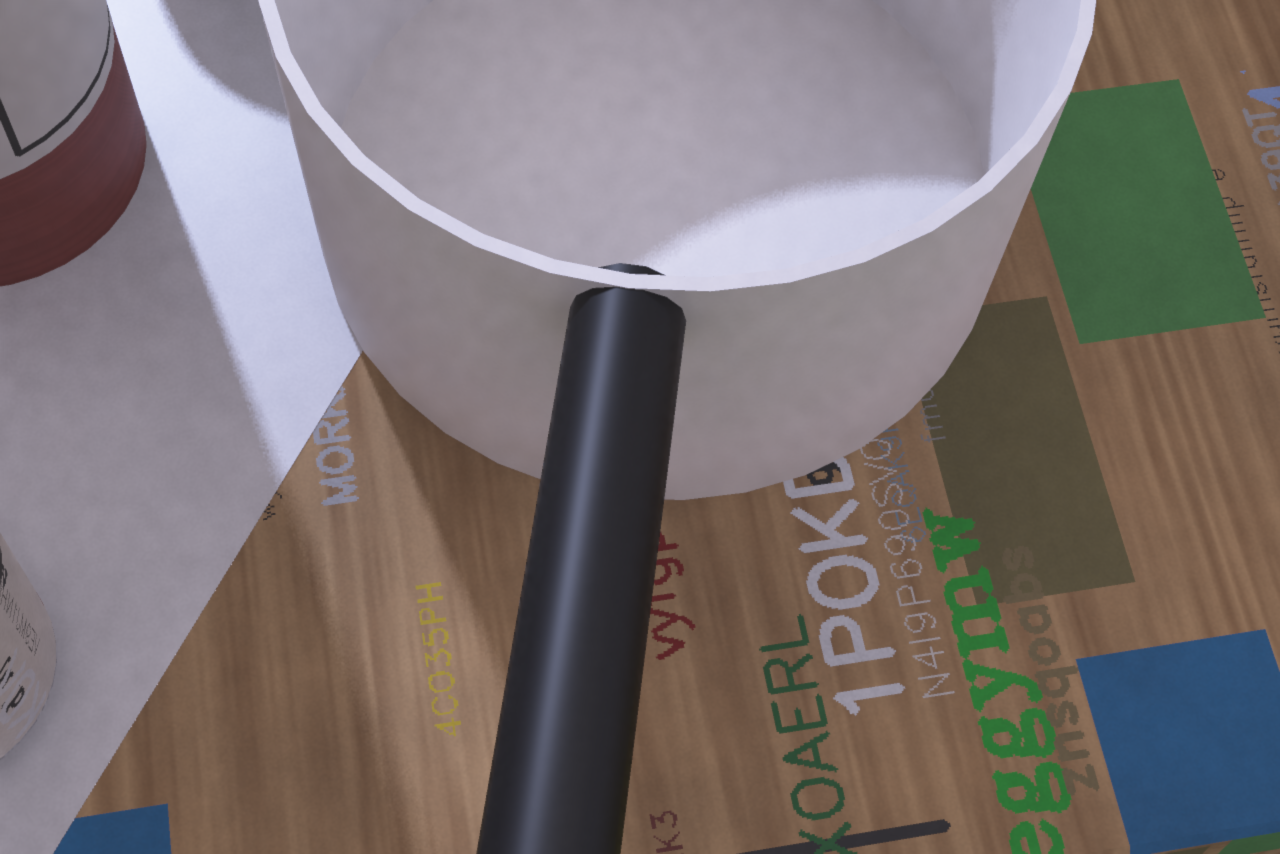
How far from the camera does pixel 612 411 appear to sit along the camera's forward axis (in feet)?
1.150

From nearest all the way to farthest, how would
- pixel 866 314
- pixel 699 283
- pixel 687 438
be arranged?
pixel 699 283 → pixel 866 314 → pixel 687 438

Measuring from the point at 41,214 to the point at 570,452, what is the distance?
17.4cm

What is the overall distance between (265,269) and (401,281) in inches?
3.27

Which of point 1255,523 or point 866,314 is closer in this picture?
point 866,314

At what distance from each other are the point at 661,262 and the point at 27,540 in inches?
6.20

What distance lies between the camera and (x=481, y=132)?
49.3cm

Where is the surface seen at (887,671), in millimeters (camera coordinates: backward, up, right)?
(-437, -53, 54)

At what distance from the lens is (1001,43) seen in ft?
1.539

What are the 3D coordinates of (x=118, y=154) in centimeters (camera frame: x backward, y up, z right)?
(-47.1, 6.4, -12.2)

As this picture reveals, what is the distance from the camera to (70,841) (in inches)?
16.31

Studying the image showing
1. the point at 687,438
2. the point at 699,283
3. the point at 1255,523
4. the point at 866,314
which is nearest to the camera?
the point at 699,283

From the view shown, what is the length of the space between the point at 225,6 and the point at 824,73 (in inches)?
6.02

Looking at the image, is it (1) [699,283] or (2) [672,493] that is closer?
(1) [699,283]

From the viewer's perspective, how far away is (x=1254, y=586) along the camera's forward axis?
1.473ft

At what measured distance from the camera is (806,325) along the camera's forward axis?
0.388 meters

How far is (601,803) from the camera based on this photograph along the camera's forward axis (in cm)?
30.7

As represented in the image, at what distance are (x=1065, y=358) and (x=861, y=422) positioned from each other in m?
0.060

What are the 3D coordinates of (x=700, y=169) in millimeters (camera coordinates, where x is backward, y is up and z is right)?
(-490, 63, 15)

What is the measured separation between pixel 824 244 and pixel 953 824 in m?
0.142

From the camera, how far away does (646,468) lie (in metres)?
0.347

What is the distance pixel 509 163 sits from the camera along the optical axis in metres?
0.489
